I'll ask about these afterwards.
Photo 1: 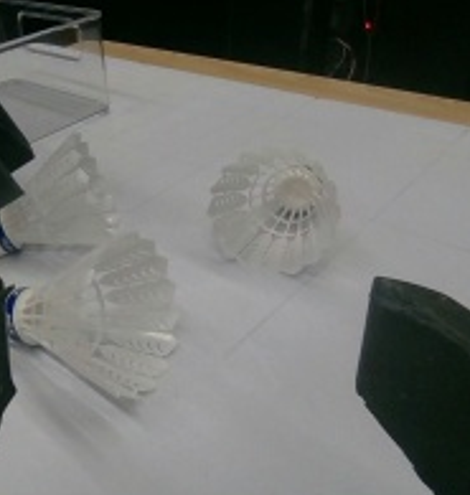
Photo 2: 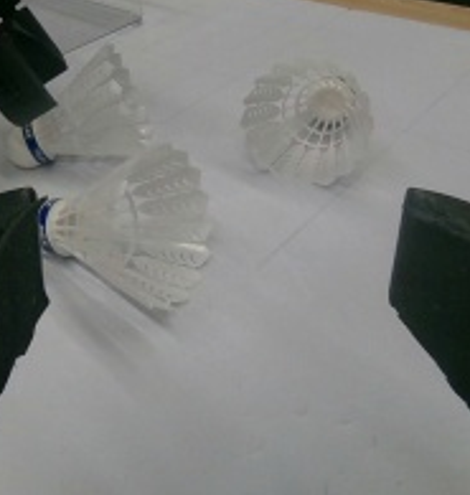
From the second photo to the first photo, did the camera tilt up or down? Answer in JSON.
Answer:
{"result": "up"}
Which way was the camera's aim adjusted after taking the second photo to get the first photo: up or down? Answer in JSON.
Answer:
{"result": "up"}
